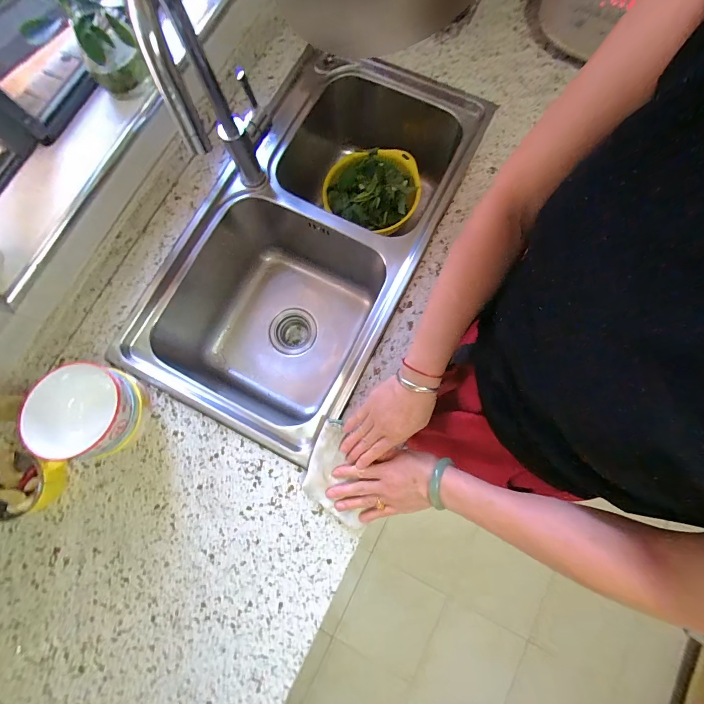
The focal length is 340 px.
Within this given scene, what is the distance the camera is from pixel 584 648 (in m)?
1.15

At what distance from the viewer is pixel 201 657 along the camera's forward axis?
1.576 ft

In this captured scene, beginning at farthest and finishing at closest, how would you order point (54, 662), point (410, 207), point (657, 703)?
point (657, 703) → point (410, 207) → point (54, 662)

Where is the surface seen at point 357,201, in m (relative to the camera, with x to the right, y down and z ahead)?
(0.011, -0.322, 0.720)

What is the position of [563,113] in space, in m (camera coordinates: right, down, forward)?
(0.161, -0.181, 0.256)

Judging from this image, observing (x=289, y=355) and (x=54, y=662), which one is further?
(x=289, y=355)

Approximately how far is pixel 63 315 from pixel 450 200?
69.0 centimetres

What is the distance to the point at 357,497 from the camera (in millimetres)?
492

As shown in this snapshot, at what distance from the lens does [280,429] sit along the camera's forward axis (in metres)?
0.55

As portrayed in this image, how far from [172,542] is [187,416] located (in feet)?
0.61

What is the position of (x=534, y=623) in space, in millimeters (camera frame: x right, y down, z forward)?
(630, 937, 1162)

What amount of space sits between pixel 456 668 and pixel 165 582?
3.948ft

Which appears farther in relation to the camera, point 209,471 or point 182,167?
point 182,167

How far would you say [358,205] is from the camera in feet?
2.36

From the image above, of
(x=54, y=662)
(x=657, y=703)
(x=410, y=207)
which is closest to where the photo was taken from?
(x=54, y=662)

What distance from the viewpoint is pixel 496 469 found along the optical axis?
0.46 m

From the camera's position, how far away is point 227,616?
0.49 meters

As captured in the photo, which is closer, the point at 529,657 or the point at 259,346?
the point at 259,346

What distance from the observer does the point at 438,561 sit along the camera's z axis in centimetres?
123.0

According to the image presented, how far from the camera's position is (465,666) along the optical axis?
117.5 centimetres

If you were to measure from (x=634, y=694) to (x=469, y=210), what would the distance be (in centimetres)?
165.4

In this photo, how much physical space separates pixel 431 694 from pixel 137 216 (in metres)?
1.66

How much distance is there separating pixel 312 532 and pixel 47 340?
1.727 feet
